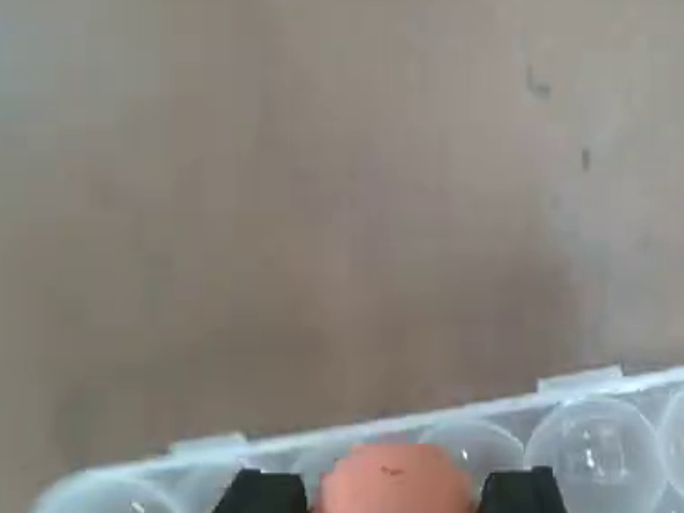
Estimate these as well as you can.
How much distance separates the camera from point (599, 342) in centimeters? Answer in JSON. Answer: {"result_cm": 26.9}
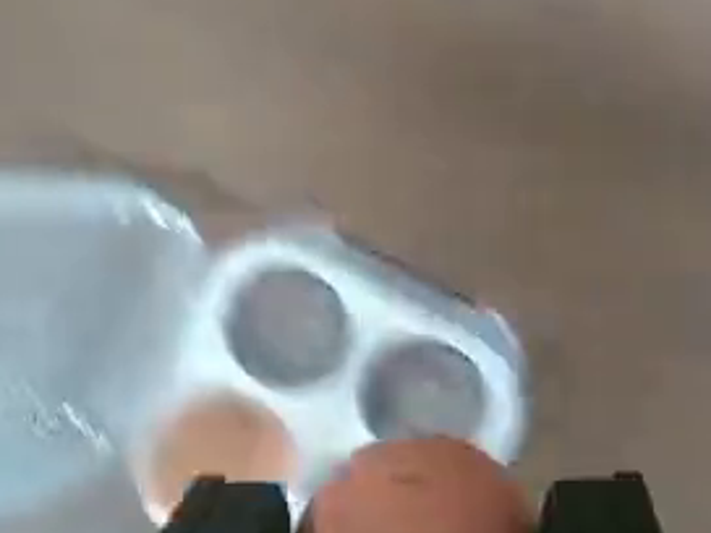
How much distance separates the camera from point (563, 466) in centimeters? Answer in JSON. Answer: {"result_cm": 33.0}
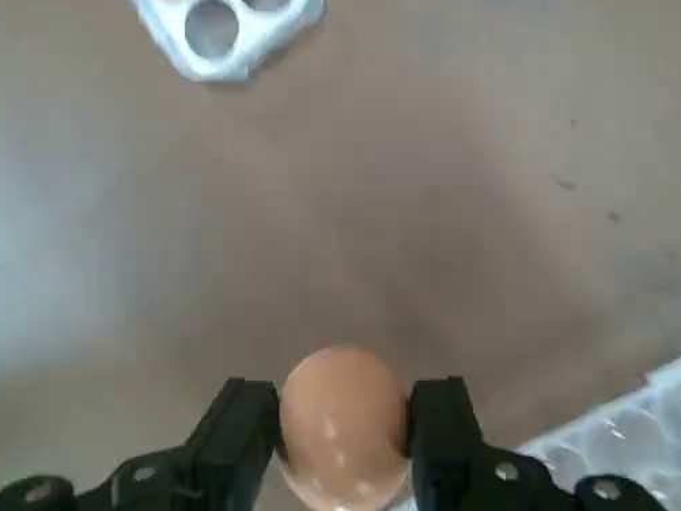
How much distance separates the camera from the orange-brown egg at (344, 426) in centimeters? Answer in JSON. Answer: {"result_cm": 12.7}
